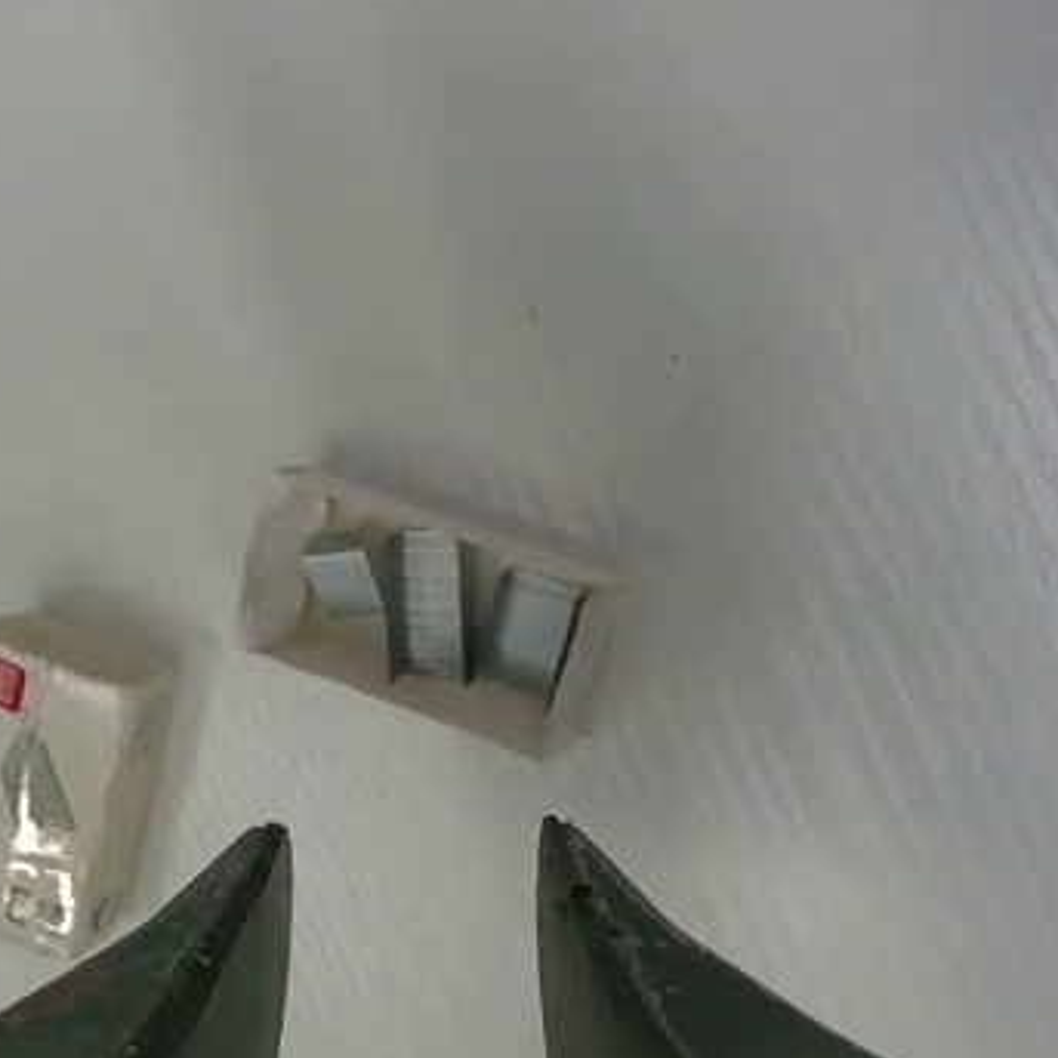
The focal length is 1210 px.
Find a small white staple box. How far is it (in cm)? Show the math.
Location: (63, 723)
Edges: (16, 938), (84, 634)
Apparent size = √((84 - 16)² + (938 - 634)²) = 312 px
Real size ≈ 5.6 cm
Distance from the camera = focal length × real size / apparent size = 1210 × 5.6 / 312 = 21.7 cm
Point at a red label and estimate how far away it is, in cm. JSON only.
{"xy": [1, 689], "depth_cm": 20.3}
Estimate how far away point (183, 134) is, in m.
0.188
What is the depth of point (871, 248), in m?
0.162
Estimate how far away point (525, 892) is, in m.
0.201
